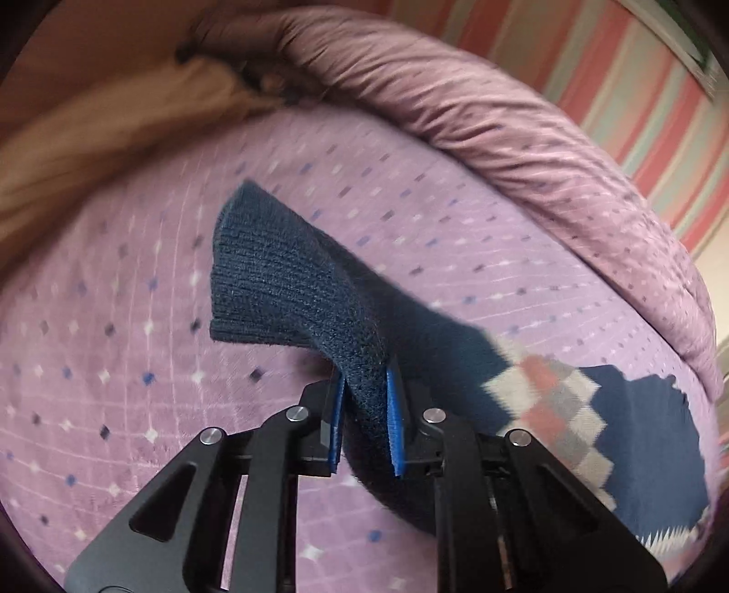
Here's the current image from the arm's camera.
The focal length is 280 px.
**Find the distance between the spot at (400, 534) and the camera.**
The camera sees the spot at (400, 534) at a depth of 111 millimeters.

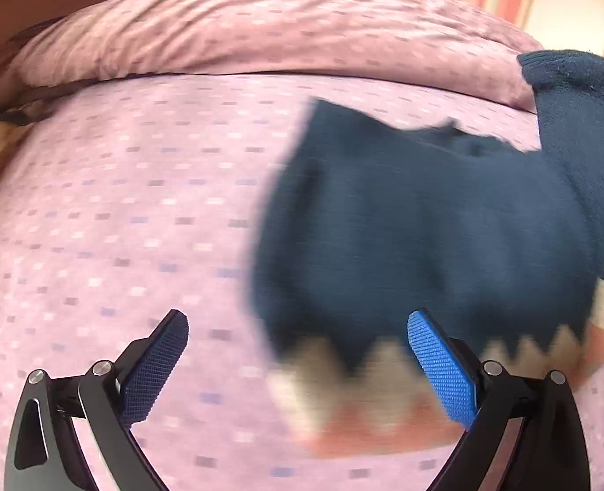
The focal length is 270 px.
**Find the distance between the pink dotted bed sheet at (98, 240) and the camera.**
The camera sees the pink dotted bed sheet at (98, 240) at a depth of 222 millimeters.

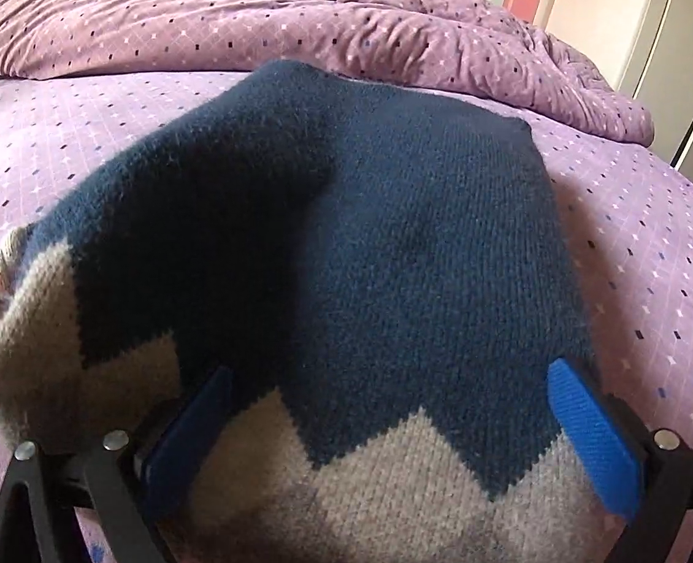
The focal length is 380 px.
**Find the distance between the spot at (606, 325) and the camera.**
The camera sees the spot at (606, 325) at a depth of 220 millimeters.

